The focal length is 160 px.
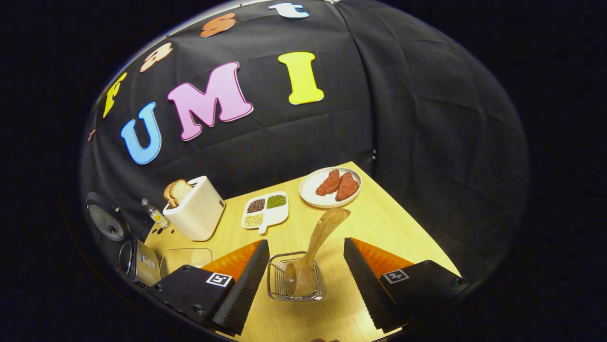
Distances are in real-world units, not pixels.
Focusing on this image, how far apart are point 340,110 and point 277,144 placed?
37.0 centimetres

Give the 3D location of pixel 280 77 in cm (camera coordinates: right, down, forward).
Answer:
(-10.3, -48.7, 54.0)

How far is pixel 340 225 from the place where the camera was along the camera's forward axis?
1.157ft

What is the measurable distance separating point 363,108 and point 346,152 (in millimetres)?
298

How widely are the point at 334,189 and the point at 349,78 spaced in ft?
2.14

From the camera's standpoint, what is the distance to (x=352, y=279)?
216mm

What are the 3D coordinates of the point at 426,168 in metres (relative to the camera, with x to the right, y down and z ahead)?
(0.616, -0.038, 0.589)

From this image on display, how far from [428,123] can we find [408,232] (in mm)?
579

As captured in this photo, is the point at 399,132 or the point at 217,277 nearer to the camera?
the point at 217,277

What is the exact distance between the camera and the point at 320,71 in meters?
0.57

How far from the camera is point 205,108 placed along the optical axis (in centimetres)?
48.7

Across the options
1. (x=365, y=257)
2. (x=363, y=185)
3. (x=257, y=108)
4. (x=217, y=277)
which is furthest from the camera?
(x=257, y=108)

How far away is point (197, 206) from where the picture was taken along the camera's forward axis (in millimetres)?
384

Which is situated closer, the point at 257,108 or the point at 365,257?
the point at 365,257

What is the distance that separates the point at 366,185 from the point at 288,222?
278mm

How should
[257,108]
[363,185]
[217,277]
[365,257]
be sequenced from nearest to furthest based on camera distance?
1. [217,277]
2. [365,257]
3. [363,185]
4. [257,108]

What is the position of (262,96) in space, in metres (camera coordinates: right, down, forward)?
(-0.181, -0.382, 0.555)

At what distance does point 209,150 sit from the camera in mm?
578

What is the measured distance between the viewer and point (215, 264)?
0.08m

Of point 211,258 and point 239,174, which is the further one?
point 239,174

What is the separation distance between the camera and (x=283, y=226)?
0.40 meters

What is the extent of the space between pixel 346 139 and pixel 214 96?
0.69 meters

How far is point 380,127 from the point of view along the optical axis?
29.58 inches
